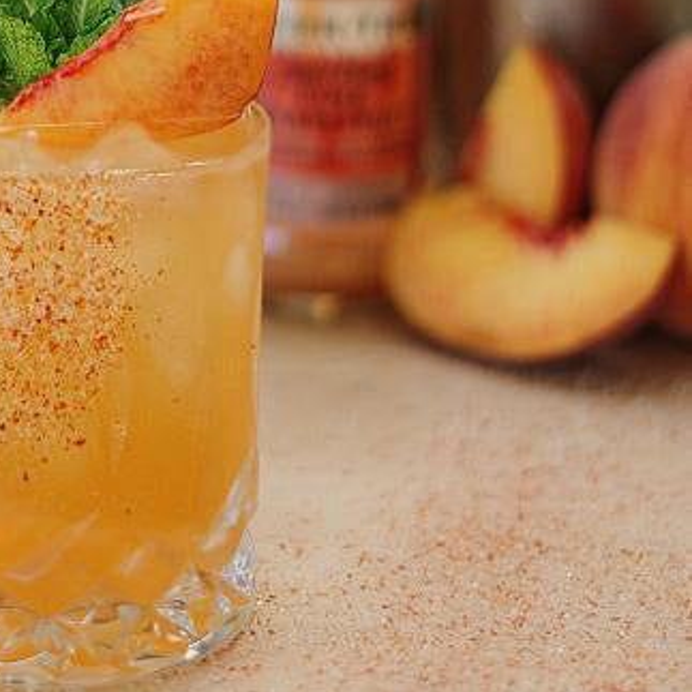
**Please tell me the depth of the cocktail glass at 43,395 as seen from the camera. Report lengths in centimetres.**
About 60.4 centimetres.

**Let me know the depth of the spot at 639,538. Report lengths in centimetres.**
About 67.3 centimetres.

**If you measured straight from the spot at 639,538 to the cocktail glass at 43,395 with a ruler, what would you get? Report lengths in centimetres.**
About 14.0 centimetres.

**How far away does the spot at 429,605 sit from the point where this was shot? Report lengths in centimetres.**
About 64.4 centimetres.

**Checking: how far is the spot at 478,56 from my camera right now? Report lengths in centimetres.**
About 81.4 centimetres.

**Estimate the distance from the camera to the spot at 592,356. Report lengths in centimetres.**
About 76.9 centimetres.

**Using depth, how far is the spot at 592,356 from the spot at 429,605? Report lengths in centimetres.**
About 14.1 centimetres.

